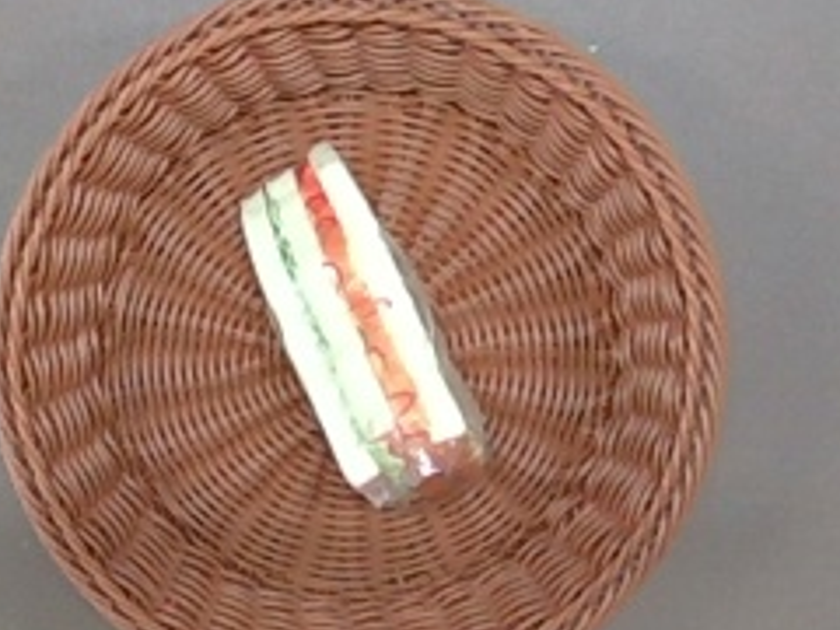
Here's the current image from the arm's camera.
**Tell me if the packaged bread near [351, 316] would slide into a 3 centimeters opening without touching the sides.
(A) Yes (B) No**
B

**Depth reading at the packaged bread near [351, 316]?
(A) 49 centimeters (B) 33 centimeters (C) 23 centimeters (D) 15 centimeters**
A

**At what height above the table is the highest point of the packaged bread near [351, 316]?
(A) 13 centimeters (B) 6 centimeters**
A

